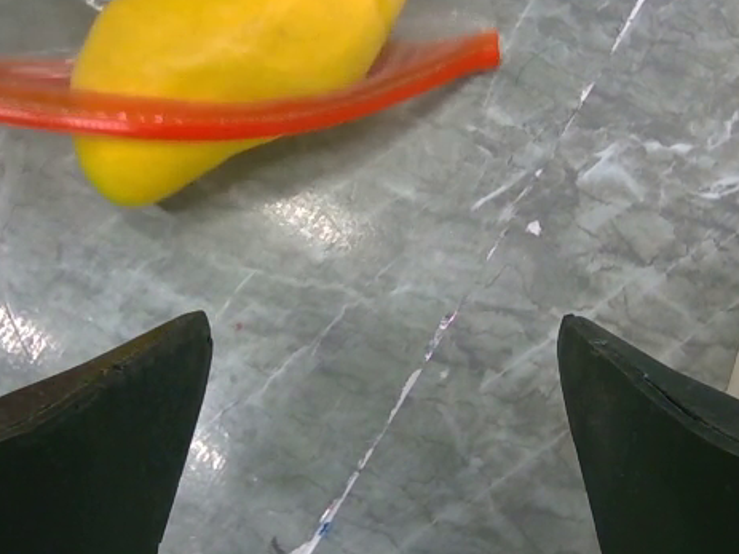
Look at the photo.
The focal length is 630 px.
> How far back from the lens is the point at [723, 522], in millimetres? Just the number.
72
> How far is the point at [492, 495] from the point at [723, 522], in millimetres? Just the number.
147
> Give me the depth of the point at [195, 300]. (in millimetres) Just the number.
217
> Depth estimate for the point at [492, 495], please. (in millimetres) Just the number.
212
